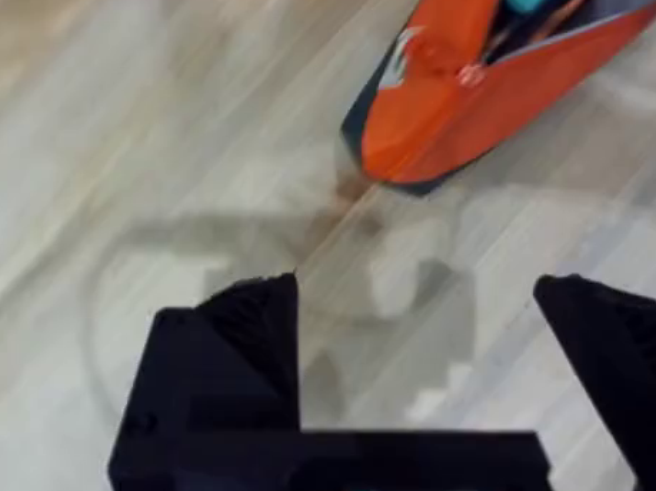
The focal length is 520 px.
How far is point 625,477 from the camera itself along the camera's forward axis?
0.382 m

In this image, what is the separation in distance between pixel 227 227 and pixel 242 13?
0.151 m

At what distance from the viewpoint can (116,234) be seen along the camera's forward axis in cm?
35.0

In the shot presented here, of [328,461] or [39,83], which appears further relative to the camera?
[39,83]

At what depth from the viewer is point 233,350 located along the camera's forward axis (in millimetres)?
124

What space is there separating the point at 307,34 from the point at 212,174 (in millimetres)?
120

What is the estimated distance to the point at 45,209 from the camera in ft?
1.131

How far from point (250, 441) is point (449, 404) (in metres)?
0.301

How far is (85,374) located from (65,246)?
0.290 feet

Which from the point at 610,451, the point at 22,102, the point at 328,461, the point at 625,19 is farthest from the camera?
the point at 610,451

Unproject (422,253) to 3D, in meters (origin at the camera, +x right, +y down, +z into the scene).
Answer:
(0.066, 0.006, 0.373)

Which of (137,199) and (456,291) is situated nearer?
(137,199)

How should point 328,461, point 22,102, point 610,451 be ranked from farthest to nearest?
point 610,451 → point 22,102 → point 328,461

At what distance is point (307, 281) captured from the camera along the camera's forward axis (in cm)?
36.3

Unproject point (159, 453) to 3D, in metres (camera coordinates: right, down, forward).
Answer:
(-0.032, 0.039, 0.096)

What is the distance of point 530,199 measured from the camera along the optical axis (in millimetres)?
384

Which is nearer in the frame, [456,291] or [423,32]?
[423,32]

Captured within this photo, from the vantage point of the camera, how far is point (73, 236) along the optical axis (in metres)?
0.346

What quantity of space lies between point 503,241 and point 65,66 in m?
0.330

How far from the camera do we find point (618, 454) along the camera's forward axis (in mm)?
382

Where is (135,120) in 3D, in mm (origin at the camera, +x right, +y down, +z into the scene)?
(-133, -86, 353)

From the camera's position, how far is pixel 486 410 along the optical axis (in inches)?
14.70

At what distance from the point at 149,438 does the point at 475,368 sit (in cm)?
31.1
